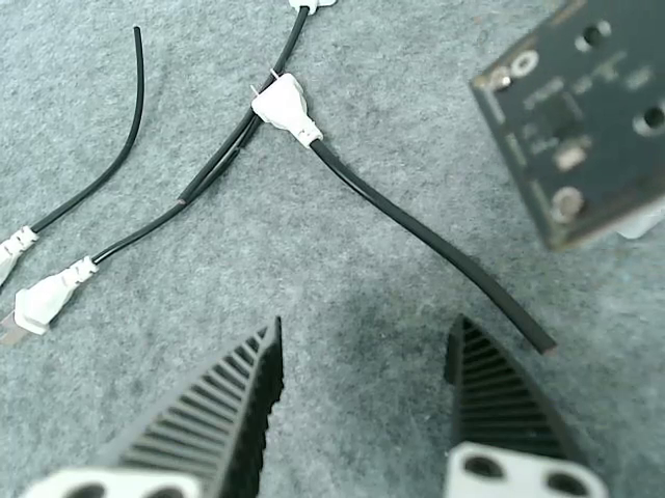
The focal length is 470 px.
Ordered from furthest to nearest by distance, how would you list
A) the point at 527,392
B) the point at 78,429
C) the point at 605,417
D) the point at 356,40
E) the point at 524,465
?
the point at 356,40
the point at 78,429
the point at 605,417
the point at 527,392
the point at 524,465

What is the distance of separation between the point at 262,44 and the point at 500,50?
10.5 centimetres

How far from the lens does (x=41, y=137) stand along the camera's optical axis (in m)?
0.234

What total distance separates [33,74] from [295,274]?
20.0 cm

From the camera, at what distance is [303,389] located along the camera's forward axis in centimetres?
15.5

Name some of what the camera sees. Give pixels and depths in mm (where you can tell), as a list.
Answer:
- plug (284, 107): 186 mm
- cords (429, 240)

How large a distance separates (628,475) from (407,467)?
0.059 meters

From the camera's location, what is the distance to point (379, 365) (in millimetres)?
151

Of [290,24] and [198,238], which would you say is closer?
[198,238]

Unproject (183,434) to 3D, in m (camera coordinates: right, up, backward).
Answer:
(-0.027, -0.034, -0.086)

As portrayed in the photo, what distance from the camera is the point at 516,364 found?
4.20 inches

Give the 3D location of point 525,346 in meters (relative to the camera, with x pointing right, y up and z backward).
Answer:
(0.059, -0.029, -0.142)

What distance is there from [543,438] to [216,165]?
0.157 meters

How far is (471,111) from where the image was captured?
0.574ft

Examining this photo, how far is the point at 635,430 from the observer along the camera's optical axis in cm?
12.9

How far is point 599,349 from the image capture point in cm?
13.8

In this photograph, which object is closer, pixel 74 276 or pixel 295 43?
pixel 74 276

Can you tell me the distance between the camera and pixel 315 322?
0.532ft
